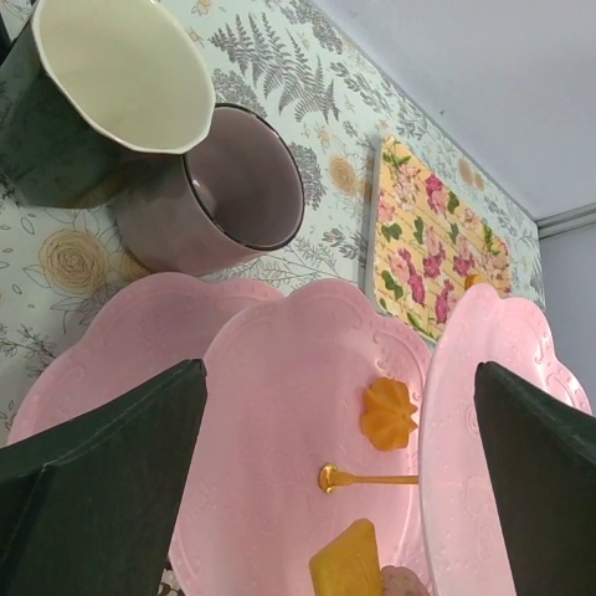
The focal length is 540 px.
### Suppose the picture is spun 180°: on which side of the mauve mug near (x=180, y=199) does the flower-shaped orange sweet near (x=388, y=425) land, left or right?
left

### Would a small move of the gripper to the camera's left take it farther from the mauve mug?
no

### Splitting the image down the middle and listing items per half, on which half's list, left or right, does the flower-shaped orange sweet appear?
right

